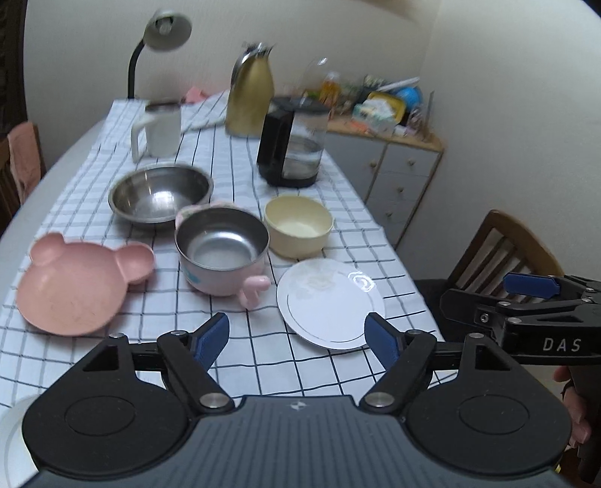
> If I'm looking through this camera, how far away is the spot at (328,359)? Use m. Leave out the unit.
0.324
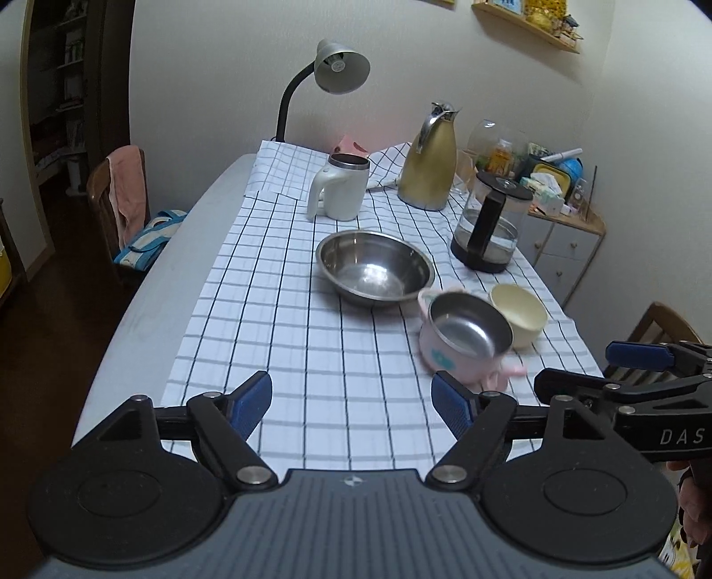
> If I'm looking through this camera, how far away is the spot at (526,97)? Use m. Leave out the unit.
0.996
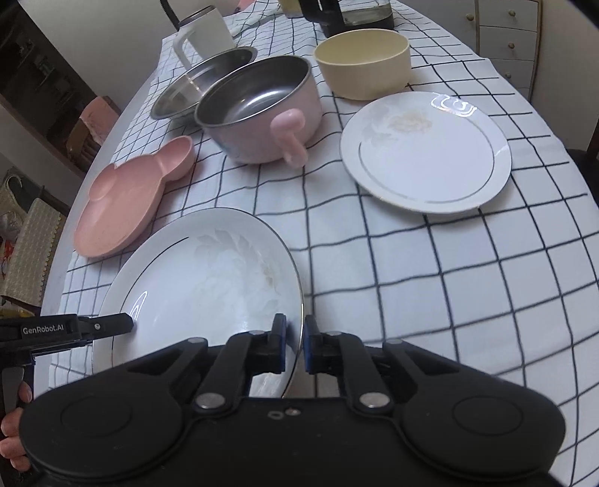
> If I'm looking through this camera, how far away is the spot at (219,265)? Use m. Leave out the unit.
0.196
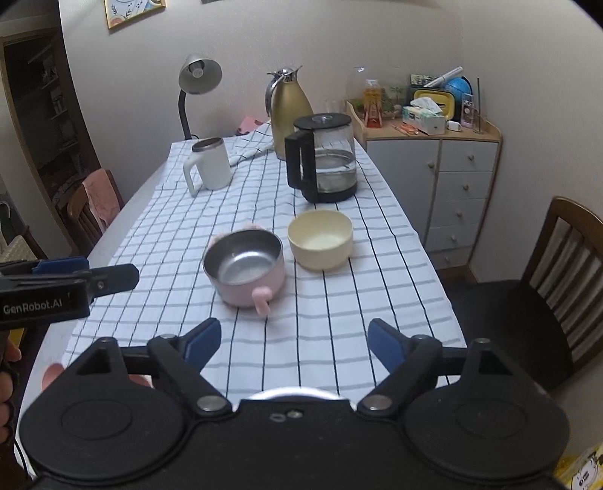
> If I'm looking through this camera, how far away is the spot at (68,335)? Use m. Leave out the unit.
0.405
